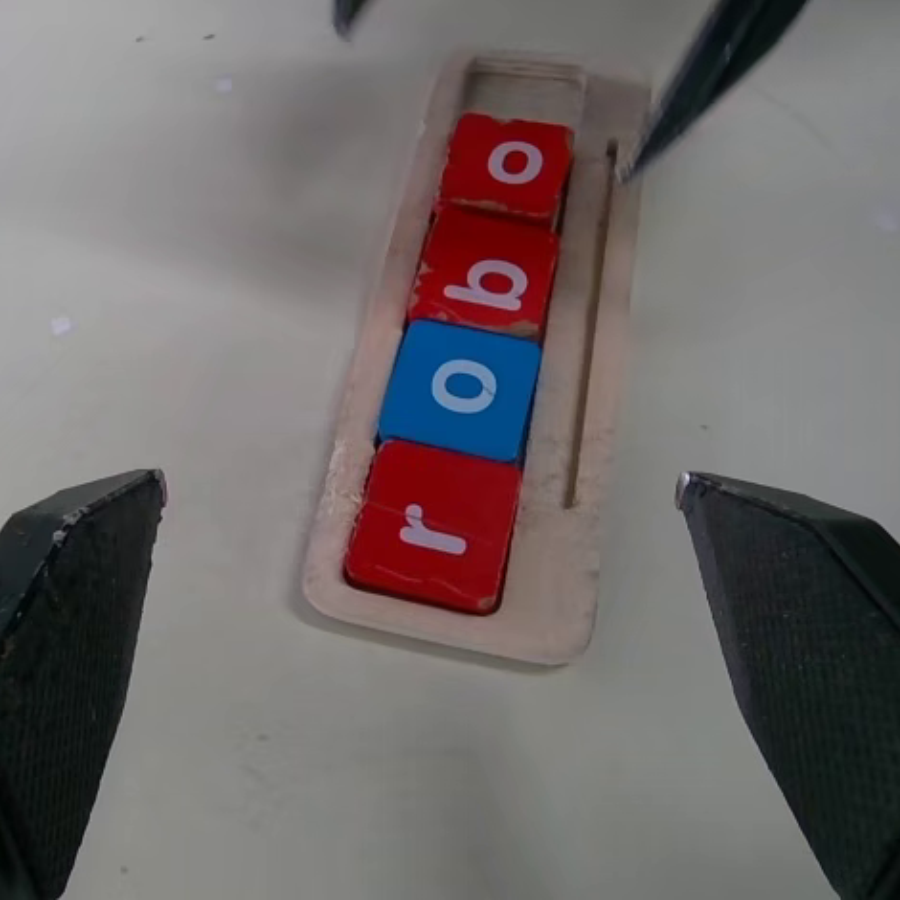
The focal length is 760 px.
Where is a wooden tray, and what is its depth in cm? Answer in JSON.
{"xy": [542, 621], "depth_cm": 14.7}
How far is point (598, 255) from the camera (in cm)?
18.5
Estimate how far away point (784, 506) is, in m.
0.080
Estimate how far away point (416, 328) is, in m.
0.173
